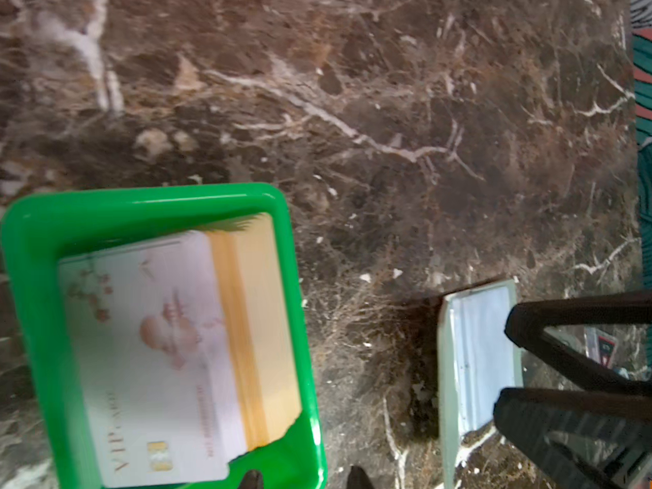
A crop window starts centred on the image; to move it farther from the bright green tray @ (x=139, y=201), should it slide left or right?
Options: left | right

right

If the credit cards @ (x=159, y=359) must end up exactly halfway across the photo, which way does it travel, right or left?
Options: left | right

right

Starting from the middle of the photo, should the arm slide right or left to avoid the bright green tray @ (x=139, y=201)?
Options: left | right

right

